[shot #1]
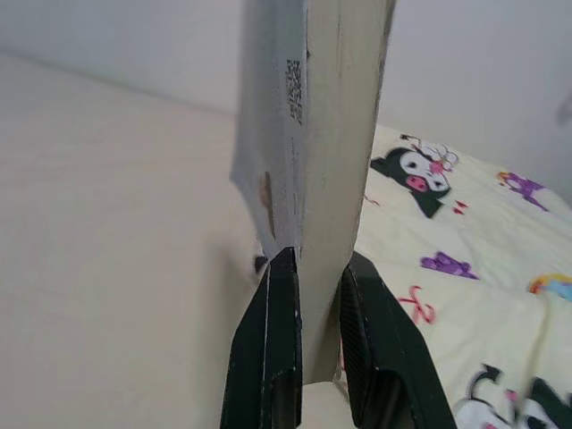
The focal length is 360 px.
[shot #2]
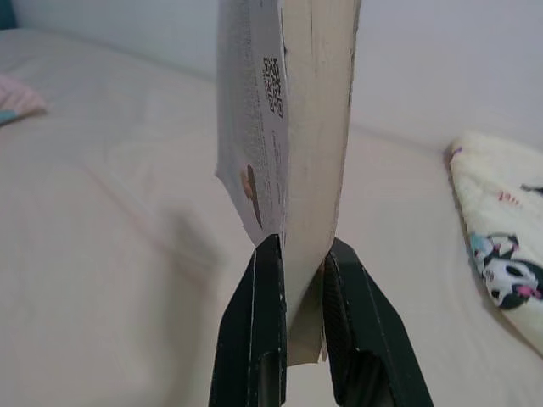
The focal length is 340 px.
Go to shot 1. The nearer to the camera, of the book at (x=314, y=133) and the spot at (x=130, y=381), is the book at (x=314, y=133).
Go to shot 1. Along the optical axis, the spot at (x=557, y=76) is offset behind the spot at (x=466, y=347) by 43.3 centimetres.
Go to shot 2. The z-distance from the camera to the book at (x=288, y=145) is 7.8 centimetres.
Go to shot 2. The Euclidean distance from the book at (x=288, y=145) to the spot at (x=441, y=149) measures 95.8 centimetres.
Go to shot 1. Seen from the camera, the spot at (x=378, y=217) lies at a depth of 65.1 centimetres.
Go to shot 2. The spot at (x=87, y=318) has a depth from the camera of 40.2 centimetres.
